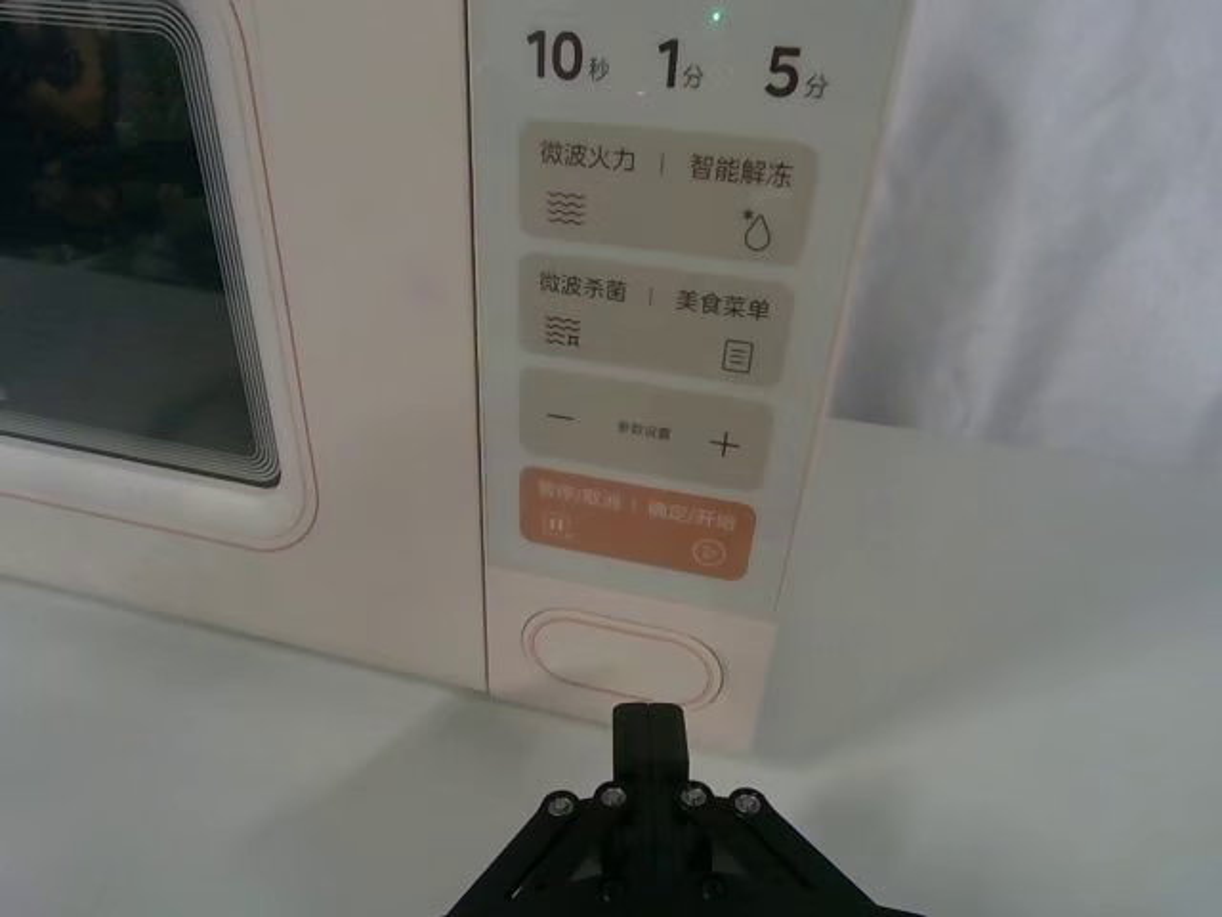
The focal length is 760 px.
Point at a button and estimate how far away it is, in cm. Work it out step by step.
Position in the image: (587, 650)
Edge pixels: (524, 636), (723, 682)
Size in pixels = sqrt((723 - 524)^2 + (682 - 636)^2) = 204 px
Physical size ≈ 5.7 cm
Distance from the camera = focal length * physical size / size in pixels = 760 * 5.7 / 204 = 21.2 cm
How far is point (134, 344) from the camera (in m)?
0.206
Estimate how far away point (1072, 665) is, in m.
0.278
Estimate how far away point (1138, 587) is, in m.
0.321
